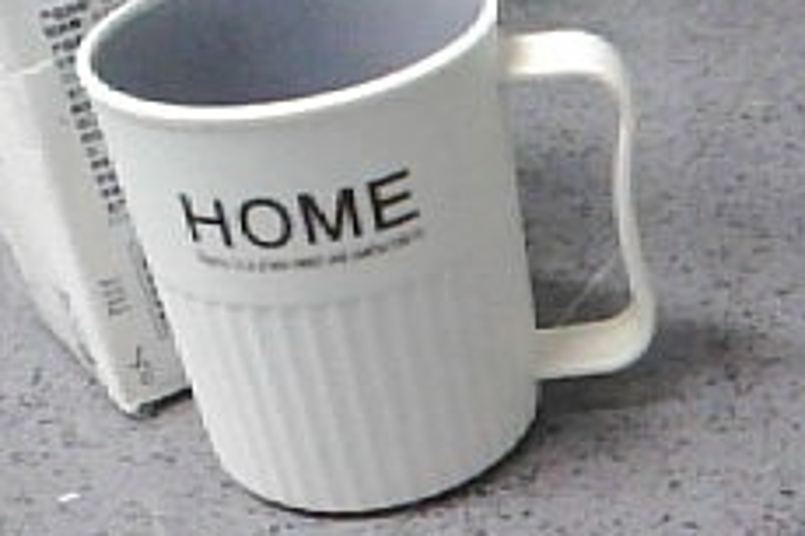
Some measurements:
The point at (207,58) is 3.3 inches above the countertop.
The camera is 8.5 inches above the countertop.
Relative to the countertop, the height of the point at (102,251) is 1.8 inches.
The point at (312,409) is 1.3 inches above the countertop.
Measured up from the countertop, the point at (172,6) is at 3.7 inches.
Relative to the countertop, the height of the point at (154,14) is 3.7 inches.
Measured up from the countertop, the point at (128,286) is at 1.4 inches.
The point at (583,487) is 0.0 inches above the countertop.
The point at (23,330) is 0.0 inches above the countertop.
